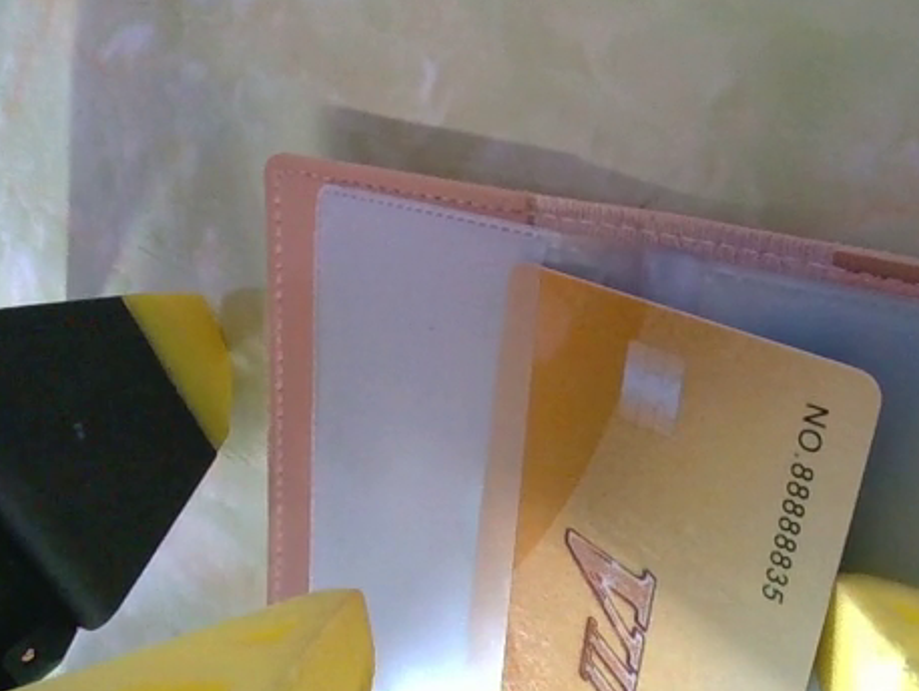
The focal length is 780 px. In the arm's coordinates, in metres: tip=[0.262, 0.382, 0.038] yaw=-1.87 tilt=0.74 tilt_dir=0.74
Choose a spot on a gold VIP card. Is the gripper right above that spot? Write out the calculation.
Gold VIP card: at (689, 450)
Spot straight below the gripper: (655, 578)
Offset right in the image ≈ 0.006 m
Offset up in the image ≈ 0.019 m
Image right, in the arm's axes = (cos(yaw), sin(yaw)) = (cos(-1.87), sin(-1.87)) = (-0.295, -0.956)
Image up, in the arm's axes = (-sin(yaw), cos(yaw)) = (0.956, -0.295)
Move = offset right * image right + offset up * image up = 0.006 * (-0.295, -0.956) + 0.019 * (0.956, -0.295) = (0.016, -0.011) m
New position = tip + move = (0.262, 0.382) + (0.016, -0.011) = (0.278, 0.371) m
Length of the move = sqrt(0.016^2 + (-0.011)^2) = 0.019 m
Lined up (within 0.02 m)? 0.019 < 0.02, so yes
